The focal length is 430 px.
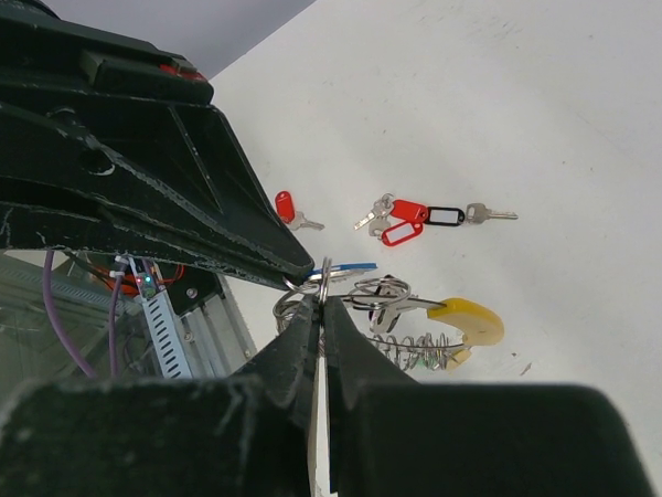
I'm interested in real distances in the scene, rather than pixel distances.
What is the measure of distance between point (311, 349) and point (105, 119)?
10.9cm

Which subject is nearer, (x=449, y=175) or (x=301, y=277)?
(x=301, y=277)

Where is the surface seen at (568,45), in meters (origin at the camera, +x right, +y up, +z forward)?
(0.280, 0.238, 0.505)

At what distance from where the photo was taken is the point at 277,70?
655 millimetres

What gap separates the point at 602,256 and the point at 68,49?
447 millimetres

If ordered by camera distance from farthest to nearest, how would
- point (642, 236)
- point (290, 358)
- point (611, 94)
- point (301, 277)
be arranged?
point (611, 94) → point (642, 236) → point (301, 277) → point (290, 358)

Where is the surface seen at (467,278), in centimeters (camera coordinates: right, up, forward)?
(14.2, -3.2, 44.7)

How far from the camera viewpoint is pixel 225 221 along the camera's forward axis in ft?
0.491

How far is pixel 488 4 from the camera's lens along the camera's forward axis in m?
0.566

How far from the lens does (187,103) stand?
0.549 ft

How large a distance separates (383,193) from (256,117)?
0.245 meters

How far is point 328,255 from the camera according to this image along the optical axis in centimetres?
51.2

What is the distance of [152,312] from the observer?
573 millimetres

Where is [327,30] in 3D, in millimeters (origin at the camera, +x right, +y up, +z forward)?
(-6, 330, 650)

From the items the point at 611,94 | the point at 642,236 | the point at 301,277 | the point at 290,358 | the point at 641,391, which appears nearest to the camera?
the point at 290,358

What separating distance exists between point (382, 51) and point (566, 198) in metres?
0.322

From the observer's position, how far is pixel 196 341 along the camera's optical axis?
1.740 feet

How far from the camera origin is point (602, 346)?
0.385 m

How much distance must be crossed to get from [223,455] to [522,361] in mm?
426

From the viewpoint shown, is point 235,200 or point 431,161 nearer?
point 235,200

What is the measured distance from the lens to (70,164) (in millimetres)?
123

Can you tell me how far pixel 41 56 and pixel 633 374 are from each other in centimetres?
45.8

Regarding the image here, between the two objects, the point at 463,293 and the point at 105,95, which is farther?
the point at 463,293
